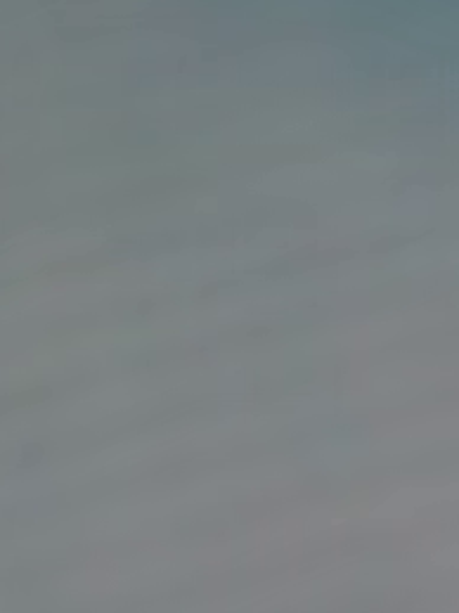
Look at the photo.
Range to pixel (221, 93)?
Close to 8.6 centimeters.
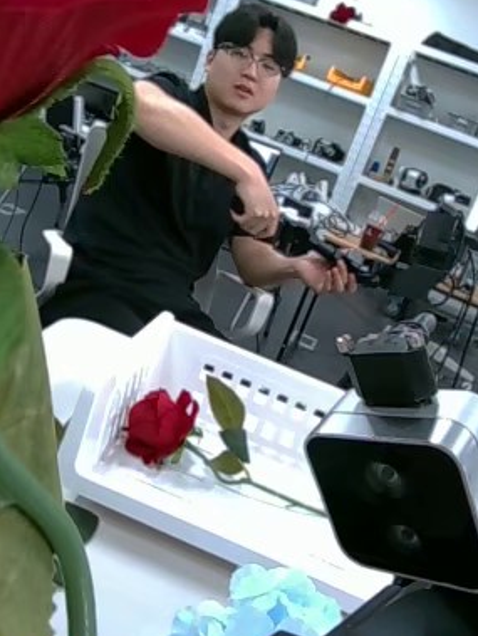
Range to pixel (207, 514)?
Close to 68.7 centimeters.
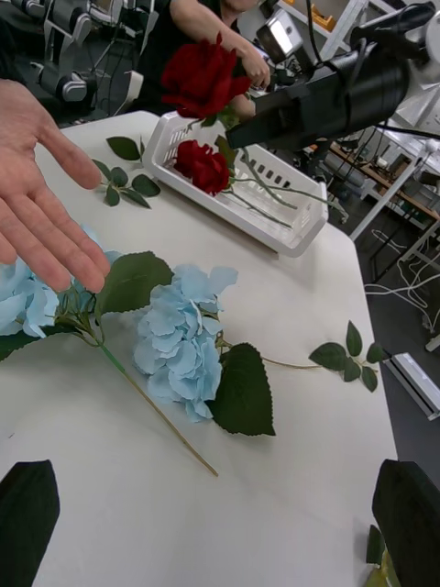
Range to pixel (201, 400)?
Close to 37.0 centimeters.
